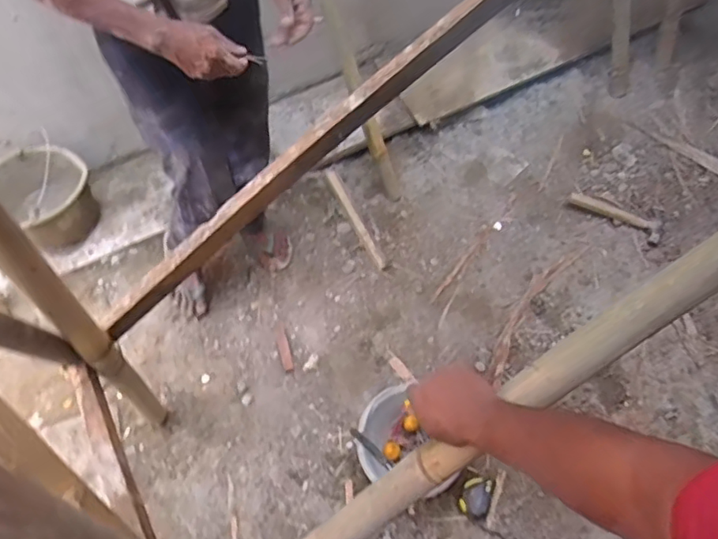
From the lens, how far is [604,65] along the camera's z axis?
1.97m

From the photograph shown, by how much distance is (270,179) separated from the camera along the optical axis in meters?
1.03

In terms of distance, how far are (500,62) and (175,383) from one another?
1.45 meters

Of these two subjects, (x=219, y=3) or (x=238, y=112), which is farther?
(x=238, y=112)

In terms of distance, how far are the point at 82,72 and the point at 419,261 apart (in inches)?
43.62

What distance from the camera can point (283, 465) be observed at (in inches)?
58.28

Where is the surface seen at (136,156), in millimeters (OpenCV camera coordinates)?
(-728, -370, 1920)

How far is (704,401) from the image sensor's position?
144.9 centimetres

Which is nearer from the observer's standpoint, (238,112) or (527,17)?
(238,112)

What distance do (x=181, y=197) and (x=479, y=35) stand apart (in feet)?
3.85

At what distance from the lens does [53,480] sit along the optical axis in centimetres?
66.7

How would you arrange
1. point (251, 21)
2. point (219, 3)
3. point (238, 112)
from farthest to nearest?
point (238, 112)
point (251, 21)
point (219, 3)

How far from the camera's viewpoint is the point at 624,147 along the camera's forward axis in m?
1.87

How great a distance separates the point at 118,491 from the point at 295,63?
57.94 inches

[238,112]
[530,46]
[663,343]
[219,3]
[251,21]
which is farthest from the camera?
[530,46]

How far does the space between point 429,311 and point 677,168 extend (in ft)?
3.14

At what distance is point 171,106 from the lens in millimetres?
1124

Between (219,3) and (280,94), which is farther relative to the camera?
(280,94)

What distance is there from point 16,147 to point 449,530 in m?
1.61

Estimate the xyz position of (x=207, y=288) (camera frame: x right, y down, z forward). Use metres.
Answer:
(-0.432, 0.052, 1.674)

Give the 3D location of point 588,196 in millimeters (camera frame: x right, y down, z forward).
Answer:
(719, -229, 1765)

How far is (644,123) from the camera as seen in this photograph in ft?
6.23

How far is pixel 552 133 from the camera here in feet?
6.32
